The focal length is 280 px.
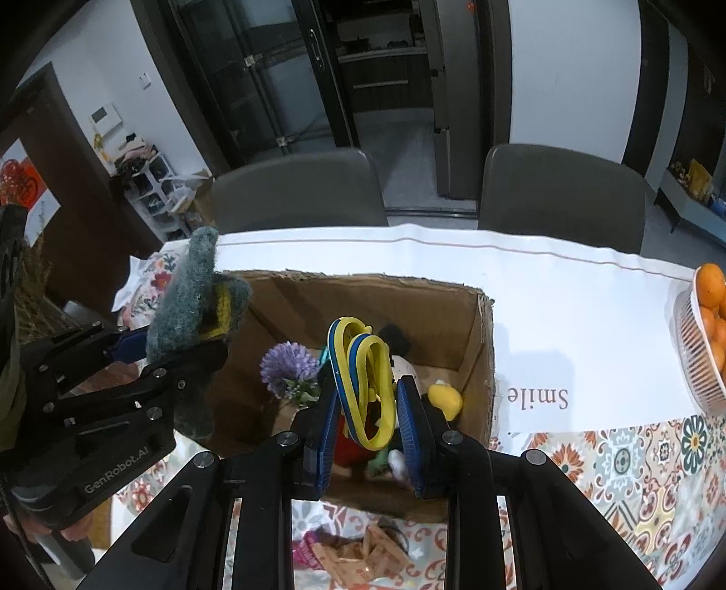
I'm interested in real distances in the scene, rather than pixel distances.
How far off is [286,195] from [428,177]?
1563 millimetres

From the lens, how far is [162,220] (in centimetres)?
142.6

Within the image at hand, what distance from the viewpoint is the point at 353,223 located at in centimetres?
47.4

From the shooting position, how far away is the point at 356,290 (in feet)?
0.692

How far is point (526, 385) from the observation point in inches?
10.83

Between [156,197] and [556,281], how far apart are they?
1.957m

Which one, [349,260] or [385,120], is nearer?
[349,260]

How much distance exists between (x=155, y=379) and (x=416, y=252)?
0.372 m

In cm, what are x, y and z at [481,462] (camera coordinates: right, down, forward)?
(3.2, 4.1, 6.5)

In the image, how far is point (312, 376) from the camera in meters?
0.259

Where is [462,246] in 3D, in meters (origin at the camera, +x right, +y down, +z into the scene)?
(0.143, -0.100, 0.397)

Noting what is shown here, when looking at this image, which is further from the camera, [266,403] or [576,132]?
[576,132]

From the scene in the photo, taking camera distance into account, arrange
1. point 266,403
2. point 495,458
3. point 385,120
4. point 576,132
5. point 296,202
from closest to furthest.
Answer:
point 495,458 → point 266,403 → point 296,202 → point 576,132 → point 385,120

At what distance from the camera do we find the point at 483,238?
0.396 m

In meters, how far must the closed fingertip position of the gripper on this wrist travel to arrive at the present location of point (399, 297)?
0.093

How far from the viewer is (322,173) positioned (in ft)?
1.422

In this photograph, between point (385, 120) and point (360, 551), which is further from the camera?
point (385, 120)

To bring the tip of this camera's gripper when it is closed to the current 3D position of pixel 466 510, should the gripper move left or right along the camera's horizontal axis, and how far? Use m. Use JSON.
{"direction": "right", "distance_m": 0.022}

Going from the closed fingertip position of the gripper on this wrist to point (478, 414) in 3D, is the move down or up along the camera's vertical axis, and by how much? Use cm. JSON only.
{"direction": "down", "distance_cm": 2.6}

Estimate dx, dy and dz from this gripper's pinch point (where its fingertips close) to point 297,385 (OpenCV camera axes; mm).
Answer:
(-68, 33, 127)

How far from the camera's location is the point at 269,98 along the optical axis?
1023 millimetres

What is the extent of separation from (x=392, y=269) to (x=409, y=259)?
3.1 centimetres

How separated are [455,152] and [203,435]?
5.175 feet

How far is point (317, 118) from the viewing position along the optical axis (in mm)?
1123

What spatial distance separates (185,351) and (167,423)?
0.146 ft

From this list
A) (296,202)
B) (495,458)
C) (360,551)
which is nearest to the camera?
(495,458)

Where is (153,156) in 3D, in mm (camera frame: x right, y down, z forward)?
(-1287, -939, 1113)
